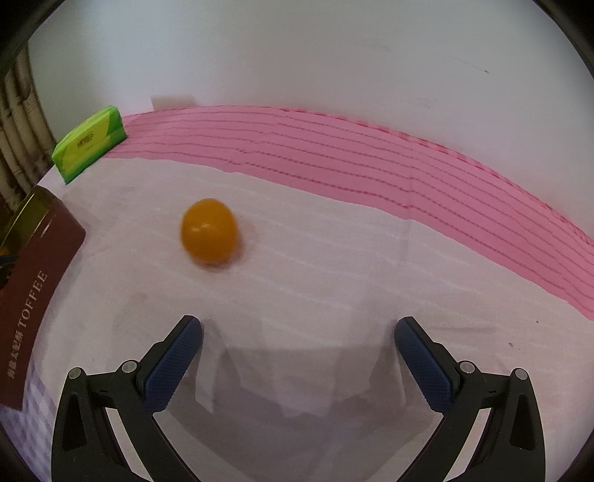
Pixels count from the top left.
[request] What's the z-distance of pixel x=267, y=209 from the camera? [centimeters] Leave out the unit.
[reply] 15.5
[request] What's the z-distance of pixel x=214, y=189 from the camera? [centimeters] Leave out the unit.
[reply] 16.8
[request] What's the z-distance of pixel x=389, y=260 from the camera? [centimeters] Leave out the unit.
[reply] 13.2
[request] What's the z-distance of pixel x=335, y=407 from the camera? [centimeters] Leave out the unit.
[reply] 8.8
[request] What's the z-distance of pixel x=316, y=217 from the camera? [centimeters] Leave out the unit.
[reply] 15.1
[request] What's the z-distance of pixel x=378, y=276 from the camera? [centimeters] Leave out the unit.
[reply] 12.7
